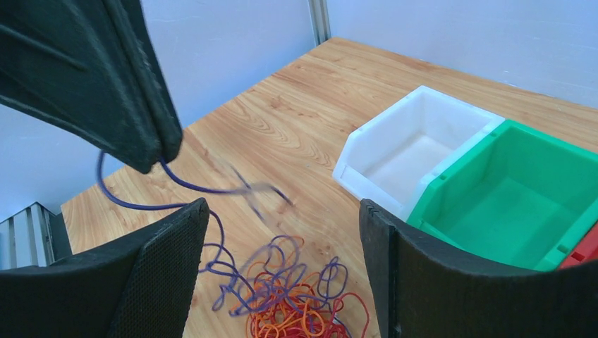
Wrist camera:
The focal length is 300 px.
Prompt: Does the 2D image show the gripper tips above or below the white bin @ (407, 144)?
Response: below

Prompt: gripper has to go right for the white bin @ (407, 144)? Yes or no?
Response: yes

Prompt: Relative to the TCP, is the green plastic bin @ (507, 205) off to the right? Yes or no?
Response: yes

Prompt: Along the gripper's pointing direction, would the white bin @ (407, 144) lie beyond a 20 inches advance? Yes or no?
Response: no

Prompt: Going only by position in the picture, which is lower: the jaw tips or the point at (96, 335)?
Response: the point at (96, 335)

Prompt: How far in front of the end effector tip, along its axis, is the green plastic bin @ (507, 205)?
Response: 4.7 inches

